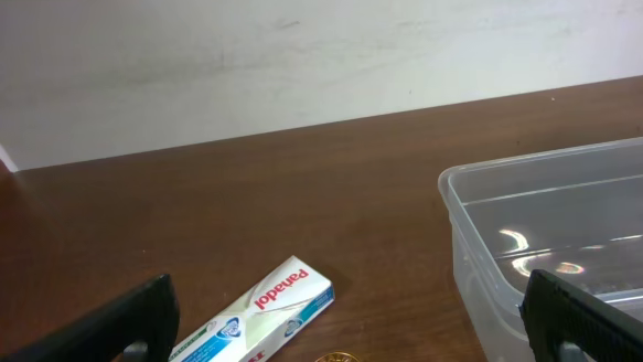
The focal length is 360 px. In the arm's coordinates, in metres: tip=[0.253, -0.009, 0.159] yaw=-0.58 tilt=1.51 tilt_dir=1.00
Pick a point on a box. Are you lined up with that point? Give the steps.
Box: pixel (260, 321)
Going straight down, the gripper lands: below the image
Gap right in the image ~ -0.084 m
Gap up in the image ~ 0.099 m
Image right, in the arm's axes = (cos(yaw), sin(yaw)) = (cos(-0.58), sin(-0.58)) = (0.836, -0.548)
Image up, in the arm's axes = (-sin(yaw), cos(yaw)) = (0.548, 0.836)
Move = gap right * image right + gap up * image up = -0.084 * (0.836, -0.548) + 0.099 * (0.548, 0.836) = (-0.016, 0.129) m
Target = tip + move = (0.253, -0.009) + (-0.016, 0.129) = (0.237, 0.120) m
Distance to move = sqrt((-0.016)**2 + 0.129**2) = 0.130 m
Lined up (within 0.02 m)? 0.130 >= 0.02, so no
